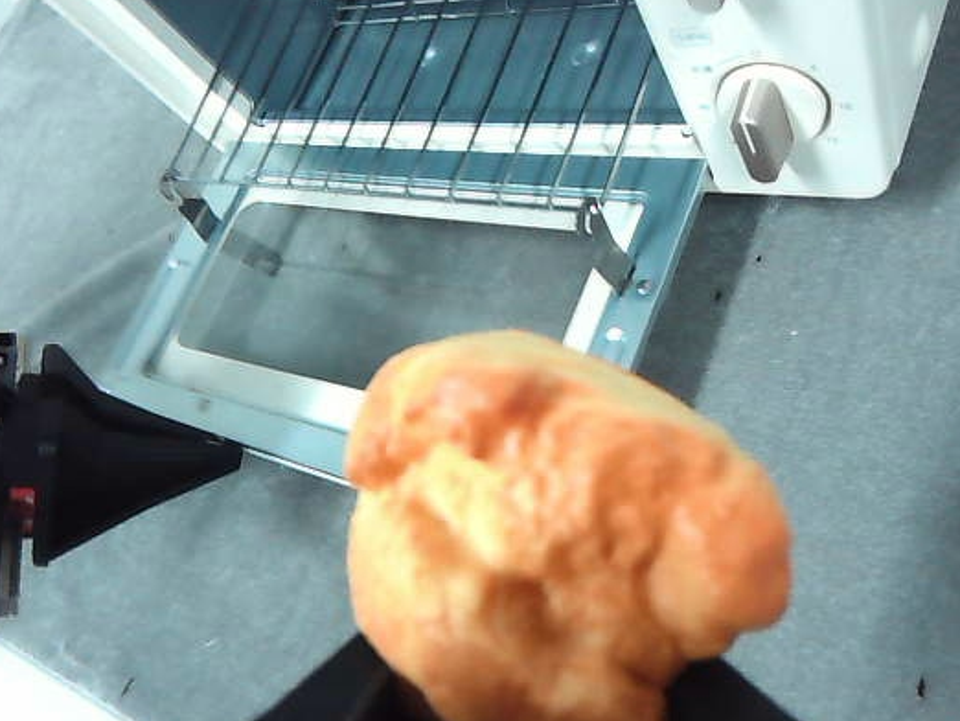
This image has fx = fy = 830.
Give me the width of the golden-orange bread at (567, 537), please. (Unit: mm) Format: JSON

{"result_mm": 44}

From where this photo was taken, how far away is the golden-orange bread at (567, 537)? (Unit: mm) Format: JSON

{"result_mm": 81}

